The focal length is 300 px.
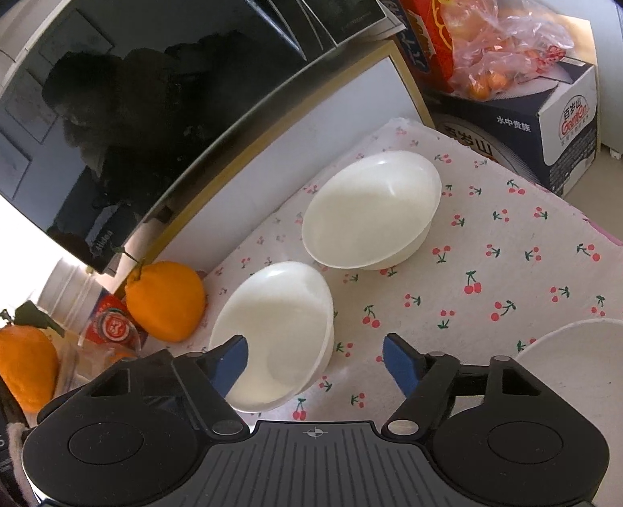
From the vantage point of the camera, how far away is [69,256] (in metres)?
0.295

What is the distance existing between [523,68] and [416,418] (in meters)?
0.504

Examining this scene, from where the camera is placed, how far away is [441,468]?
0.040 metres

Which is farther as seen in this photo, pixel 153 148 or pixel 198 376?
pixel 153 148

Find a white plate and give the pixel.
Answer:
(576,352)

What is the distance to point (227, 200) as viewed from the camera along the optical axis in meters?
0.350

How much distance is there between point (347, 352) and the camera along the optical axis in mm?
200

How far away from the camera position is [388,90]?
1.109ft

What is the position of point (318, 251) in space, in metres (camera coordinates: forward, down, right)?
(0.221, -0.001, 0.005)

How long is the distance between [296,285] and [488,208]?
156 millimetres

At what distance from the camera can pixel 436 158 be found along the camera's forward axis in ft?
0.822

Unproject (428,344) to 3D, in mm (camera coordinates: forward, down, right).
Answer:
(170, 56, 72)

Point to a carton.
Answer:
(556, 122)

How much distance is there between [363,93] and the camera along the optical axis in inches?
13.04

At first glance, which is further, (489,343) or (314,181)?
(314,181)

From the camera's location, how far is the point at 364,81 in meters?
0.323

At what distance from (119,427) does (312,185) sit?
32.2cm

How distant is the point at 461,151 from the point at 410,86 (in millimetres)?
171

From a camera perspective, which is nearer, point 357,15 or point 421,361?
point 421,361
